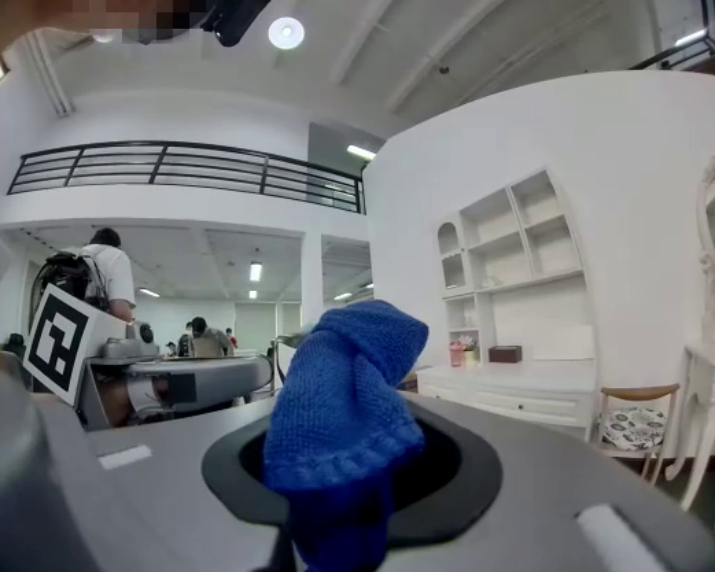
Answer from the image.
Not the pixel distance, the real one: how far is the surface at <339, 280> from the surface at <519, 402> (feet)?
Roughly 15.9 ft.

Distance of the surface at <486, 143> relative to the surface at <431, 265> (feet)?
Roughly 4.2 ft.

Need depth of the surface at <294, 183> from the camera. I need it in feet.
Roughly 10.0 ft.

